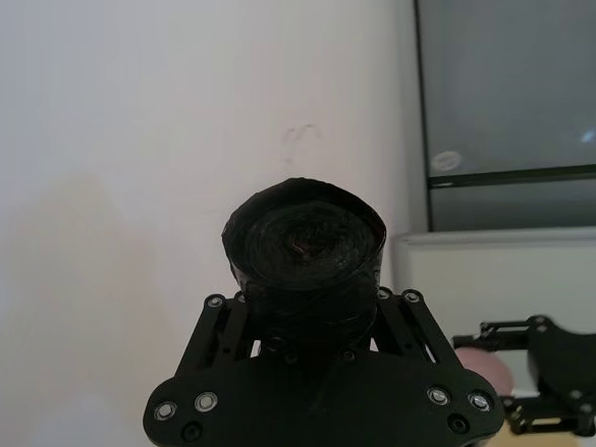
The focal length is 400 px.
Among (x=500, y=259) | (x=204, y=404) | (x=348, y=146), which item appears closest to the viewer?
(x=204, y=404)

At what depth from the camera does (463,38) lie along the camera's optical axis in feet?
3.069

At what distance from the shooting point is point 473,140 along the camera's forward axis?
97.0 centimetres

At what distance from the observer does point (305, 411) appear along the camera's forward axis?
9.9 cm

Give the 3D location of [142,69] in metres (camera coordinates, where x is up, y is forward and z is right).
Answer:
(0.087, 0.224, -0.088)

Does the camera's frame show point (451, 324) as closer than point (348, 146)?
No

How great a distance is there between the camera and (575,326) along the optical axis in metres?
0.741

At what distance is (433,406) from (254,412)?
0.144ft

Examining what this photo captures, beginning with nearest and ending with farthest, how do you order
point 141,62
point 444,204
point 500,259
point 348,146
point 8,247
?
point 8,247 → point 141,62 → point 348,146 → point 500,259 → point 444,204

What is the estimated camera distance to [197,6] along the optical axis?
26.4 centimetres

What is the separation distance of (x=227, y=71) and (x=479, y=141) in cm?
83.8

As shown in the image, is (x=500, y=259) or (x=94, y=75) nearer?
(x=94, y=75)

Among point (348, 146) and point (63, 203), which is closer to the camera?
point (63, 203)

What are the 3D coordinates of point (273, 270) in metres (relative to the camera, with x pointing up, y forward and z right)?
(-0.014, 0.121, -0.007)

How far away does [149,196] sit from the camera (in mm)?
229

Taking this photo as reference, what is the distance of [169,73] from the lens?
24.3 cm

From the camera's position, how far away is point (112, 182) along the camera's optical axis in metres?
0.208

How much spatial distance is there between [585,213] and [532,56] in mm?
385

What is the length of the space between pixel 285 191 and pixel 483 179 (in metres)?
0.970

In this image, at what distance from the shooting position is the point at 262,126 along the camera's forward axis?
34.3 cm

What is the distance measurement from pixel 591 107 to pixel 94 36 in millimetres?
1030

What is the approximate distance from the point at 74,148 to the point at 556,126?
1019 mm

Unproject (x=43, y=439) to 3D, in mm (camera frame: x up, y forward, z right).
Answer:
(-95, 178, -112)
